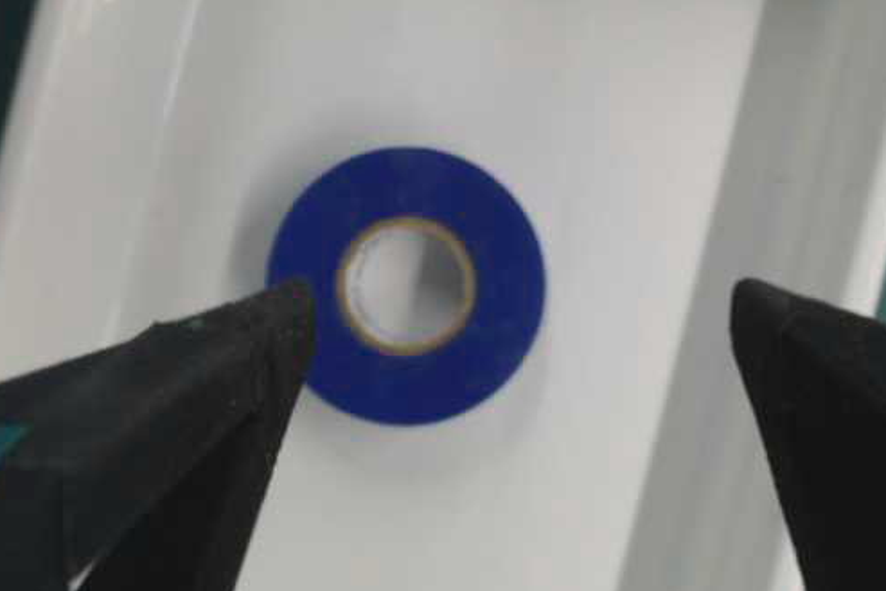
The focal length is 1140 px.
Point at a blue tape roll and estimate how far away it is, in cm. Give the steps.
Pixel: (437, 187)
Edges: (363, 155), (460, 412)
Size in pixels = sqrt((460 - 363)^2 + (412 - 155)^2) = 275 px
Actual size: about 7.3 cm
Depth = focal length * actual size / size in pixels = 1140 * 7.3 / 275 = 30.3 cm
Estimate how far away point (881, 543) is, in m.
0.131
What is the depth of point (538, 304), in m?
0.302
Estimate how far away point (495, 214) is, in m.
0.301
